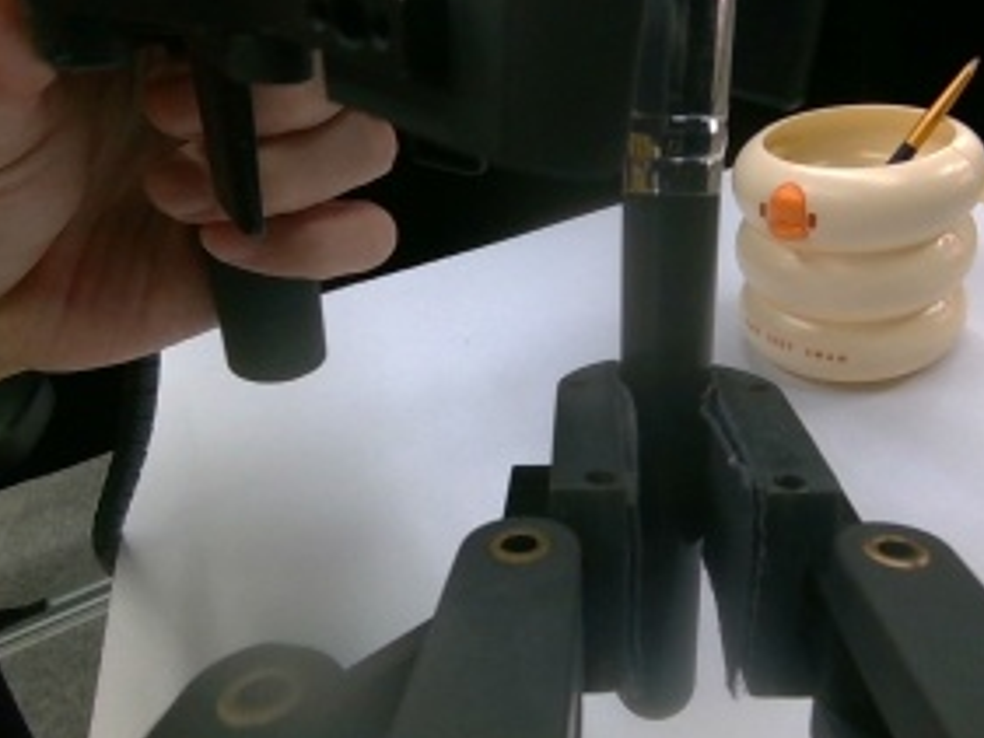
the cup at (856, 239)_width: 9.7 centimeters
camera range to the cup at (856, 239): 29.3 centimeters
